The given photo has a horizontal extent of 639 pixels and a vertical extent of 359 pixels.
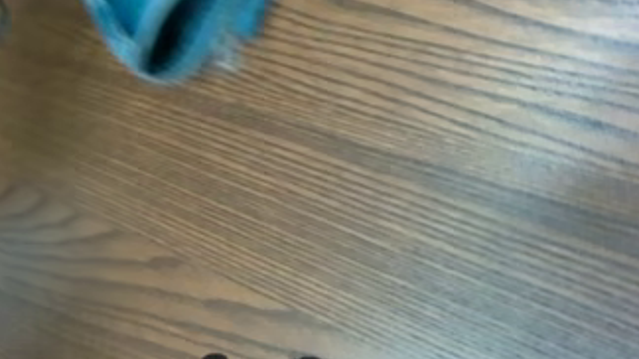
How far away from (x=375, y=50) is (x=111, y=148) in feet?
0.56

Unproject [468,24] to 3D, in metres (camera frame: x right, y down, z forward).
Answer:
(0.061, -0.064, 0.268)

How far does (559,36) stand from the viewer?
0.25m

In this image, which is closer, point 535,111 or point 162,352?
point 535,111

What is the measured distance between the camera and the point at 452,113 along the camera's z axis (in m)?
0.28

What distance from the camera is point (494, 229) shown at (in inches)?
10.79

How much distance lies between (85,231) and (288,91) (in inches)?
6.50

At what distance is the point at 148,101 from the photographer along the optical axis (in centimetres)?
34.6

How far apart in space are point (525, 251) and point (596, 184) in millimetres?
38

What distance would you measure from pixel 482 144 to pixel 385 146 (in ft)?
0.14

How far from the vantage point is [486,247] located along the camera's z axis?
0.908 feet

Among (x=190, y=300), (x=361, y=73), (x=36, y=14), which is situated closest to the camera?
(x=361, y=73)

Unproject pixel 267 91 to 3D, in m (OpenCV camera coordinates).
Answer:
(-0.026, -0.043, 0.313)

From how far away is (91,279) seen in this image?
38.3cm

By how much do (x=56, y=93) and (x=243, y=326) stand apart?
0.599 ft

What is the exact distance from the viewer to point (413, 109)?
0.28 m

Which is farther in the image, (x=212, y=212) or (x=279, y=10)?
(x=212, y=212)

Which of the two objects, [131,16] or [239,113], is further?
[239,113]

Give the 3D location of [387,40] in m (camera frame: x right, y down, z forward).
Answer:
(0.029, -0.061, 0.283)

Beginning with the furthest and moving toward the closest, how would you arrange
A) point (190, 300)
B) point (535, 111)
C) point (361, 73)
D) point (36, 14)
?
1. point (36, 14)
2. point (190, 300)
3. point (361, 73)
4. point (535, 111)

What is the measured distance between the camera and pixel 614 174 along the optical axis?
25.2 centimetres

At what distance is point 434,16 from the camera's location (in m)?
0.27

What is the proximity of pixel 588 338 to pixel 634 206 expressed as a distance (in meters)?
0.06
